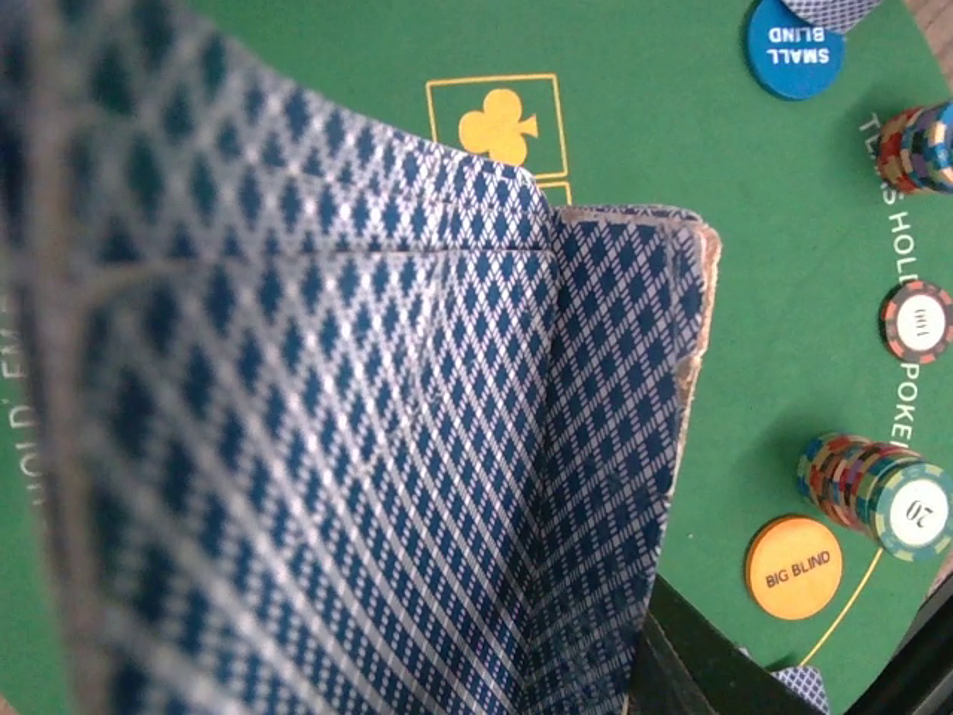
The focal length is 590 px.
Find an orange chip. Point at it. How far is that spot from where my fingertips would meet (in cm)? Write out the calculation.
Where the fingertips would meet: at (486, 575), depth ≈ 9.5 cm
Orange chip: at (795, 559), depth ≈ 27.1 cm
Forward = object depth - fingertip depth = 27.1 - 9.5 = 17.6 cm
Right of the fingertips ≈ 14.6 cm
Down from the fingertips ≈ 5.8 cm
Distance = √(forward² + right² + down²) = √(17.6² + 14.6² + 5.8²) = 23.6 cm
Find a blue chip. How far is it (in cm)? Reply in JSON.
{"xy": [795, 58], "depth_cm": 26.1}
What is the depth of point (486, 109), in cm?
24.3
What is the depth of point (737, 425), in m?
0.268
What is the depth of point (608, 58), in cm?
25.1
